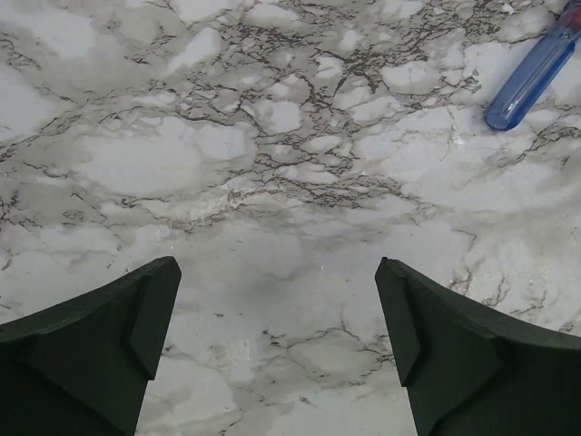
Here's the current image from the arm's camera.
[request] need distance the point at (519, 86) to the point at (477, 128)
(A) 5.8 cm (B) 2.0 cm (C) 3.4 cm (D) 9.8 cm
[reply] C
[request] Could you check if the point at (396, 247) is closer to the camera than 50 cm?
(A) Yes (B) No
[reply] A
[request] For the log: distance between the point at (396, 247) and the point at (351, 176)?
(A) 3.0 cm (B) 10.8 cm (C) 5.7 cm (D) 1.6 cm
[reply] C
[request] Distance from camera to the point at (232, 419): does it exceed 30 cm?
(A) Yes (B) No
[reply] B
